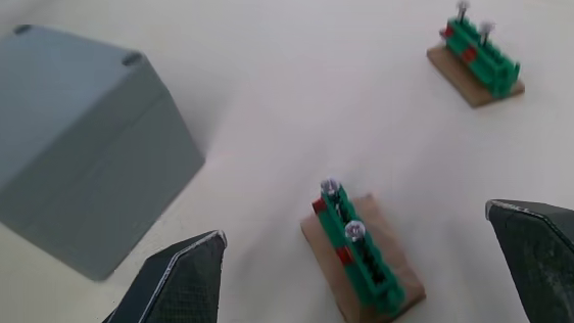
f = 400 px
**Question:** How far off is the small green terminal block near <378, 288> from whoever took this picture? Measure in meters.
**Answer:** 0.116 m

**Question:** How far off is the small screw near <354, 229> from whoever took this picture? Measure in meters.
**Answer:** 0.123 m

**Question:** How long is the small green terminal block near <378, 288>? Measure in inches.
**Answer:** 1.8 in

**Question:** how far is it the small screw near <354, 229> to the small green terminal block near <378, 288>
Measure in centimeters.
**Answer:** 1.9 cm

